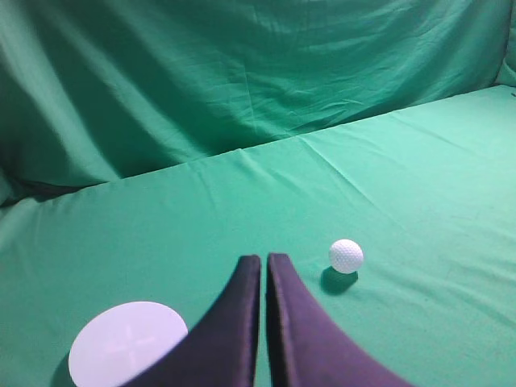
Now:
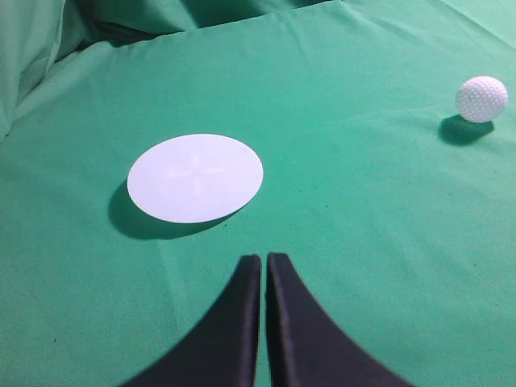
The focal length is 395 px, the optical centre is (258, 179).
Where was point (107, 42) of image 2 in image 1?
[32, 198]
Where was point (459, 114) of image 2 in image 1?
[333, 267]
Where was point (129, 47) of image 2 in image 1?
[54, 201]
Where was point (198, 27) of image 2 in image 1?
[121, 177]
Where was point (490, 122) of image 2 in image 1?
[355, 272]
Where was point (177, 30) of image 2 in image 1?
[101, 181]
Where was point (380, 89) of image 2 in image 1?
[277, 241]
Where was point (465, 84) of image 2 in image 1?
[333, 246]
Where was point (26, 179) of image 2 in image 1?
out of view
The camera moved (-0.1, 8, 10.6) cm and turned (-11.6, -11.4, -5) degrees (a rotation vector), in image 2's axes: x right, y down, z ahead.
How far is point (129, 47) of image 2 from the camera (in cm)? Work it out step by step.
Match in image 1: (54, 201)
Lens distortion: small
With the camera's turn undone = (54, 201) rotated by (11.6, 11.4, 5) degrees = (146, 108)
Disparity in y = 108 - 47 = 61 px
Pixels from centre = 108 - 179 = -71 px
Depth = (focal length * move down - pixels from centre * move ahead) / disparity = (395 * 8 - (-71) * 10.6) / 61 = (3160 - (-752.6)) / 61 = 3912.6 / 61 = 64.1 cm
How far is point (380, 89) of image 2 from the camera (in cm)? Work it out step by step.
Match in image 1: (277, 241)
Lens distortion: small
With the camera's turn undone = (277, 241) rotated by (11.6, 11.4, 5) degrees = (355, 166)
Disparity in y = 166 - 89 = 77 px
Pixels from centre = 166 - 179 = -13 px
Depth = (focal length * move down - pixels from centre * move ahead) / disparity = (395 * 8 - (-13) * 10.6) / 77 = (3160 - (-137.8)) / 77 = 3297.8 / 77 = 42.8 cm
